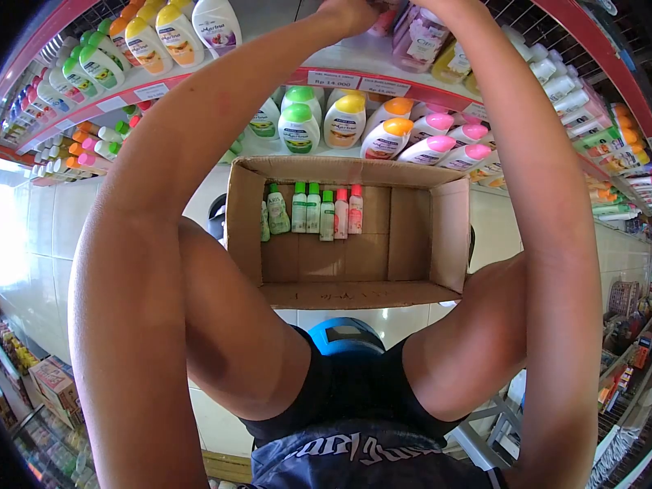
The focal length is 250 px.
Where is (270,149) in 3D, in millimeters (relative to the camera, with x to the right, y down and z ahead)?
(-136, -230, 568)

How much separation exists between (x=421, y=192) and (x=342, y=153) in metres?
0.27

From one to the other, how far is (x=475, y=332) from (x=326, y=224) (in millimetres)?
468

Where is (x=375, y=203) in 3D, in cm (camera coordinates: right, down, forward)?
(13.9, -11.4, 68.5)

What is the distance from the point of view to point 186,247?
0.614ft

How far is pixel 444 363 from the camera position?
27.4cm

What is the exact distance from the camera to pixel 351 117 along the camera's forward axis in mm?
397

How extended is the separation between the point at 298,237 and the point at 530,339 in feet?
1.92

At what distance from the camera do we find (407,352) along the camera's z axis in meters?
0.36

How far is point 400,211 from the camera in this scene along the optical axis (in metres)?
0.67

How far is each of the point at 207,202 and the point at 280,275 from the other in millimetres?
298

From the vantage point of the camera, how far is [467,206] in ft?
1.60

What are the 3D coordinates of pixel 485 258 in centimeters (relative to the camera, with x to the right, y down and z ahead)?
(50.1, 4.4, 67.2)

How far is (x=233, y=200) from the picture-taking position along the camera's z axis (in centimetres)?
46.9

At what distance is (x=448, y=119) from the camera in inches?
14.90

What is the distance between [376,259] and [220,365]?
1.818 feet

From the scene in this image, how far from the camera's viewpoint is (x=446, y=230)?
0.56 metres
